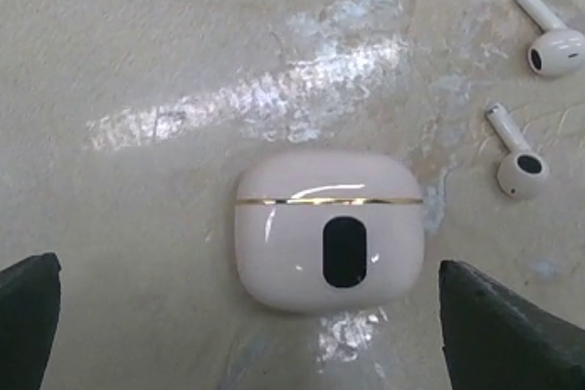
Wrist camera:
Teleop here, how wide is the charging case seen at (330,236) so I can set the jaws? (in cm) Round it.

5 cm.

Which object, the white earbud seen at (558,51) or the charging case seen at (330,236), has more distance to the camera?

The white earbud.

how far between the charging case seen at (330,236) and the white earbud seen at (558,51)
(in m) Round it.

0.10 m.

